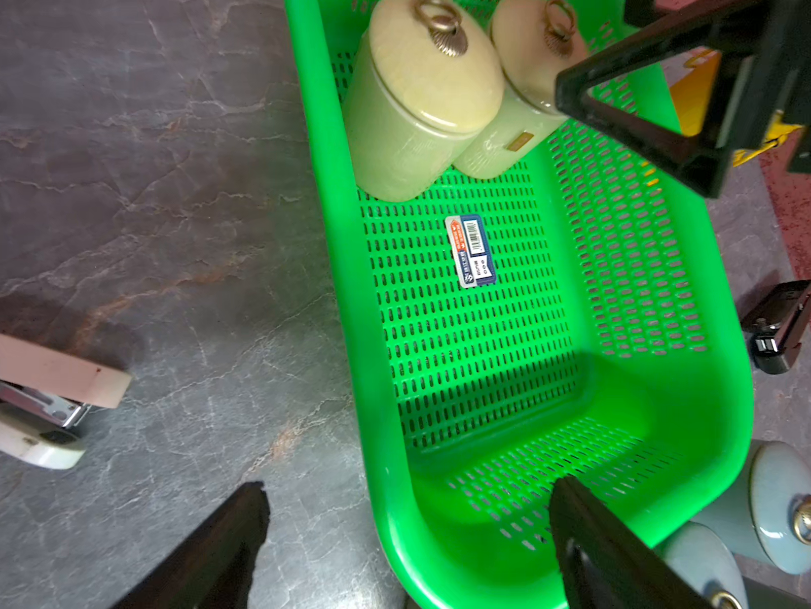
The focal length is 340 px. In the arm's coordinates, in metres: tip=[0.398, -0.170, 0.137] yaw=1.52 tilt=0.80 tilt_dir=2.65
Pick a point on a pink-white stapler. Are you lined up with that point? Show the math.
Pink-white stapler: pixel (12, 392)
Where the gripper would land if it went straight down: (373, 471)
Error right in the picture ≈ -0.137 m
Error up in the picture ≈ 0.027 m
Picture right, in the arm's axes = (cos(yaw), sin(yaw)) = (cos(1.52), sin(1.52)) = (0.051, 0.999)
Picture up, in the arm's axes = (-sin(yaw), cos(yaw)) = (-0.999, 0.051)
Move = error right · picture right + error up · picture up = -0.137 · (0.051, 0.999) + 0.027 · (-0.999, 0.051) = (-0.034, -0.135) m
New position = tip + move = (0.398, -0.170) + (-0.034, -0.135) = (0.364, -0.305) m
Length of the move = √((-0.034)² + (-0.135)²) = 0.139 m
Lined up (within 0.02 m)? 0.139 ≥ 0.02, so no
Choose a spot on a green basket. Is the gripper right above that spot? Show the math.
Green basket: pixel (580, 369)
Where the gripper would land if it went straight down: (373, 471)
Error right in the picture ≈ 0.217 m
Error up in the picture ≈ 0.043 m
Picture right, in the arm's axes = (cos(yaw), sin(yaw)) = (cos(1.52), sin(1.52)) = (0.051, 0.999)
Picture up, in the arm's axes = (-sin(yaw), cos(yaw)) = (-0.999, 0.051)
Move = error right · picture right + error up · picture up = 0.217 · (0.051, 0.999) + 0.043 · (-0.999, 0.051) = (-0.032, 0.219) m
New position = tip + move = (0.398, -0.170) + (-0.032, 0.219) = (0.366, 0.049) m
Length of the move = √((-0.032)² + 0.219²) = 0.221 m
Lined up (within 0.02 m)? 0.221 ≥ 0.02, so no
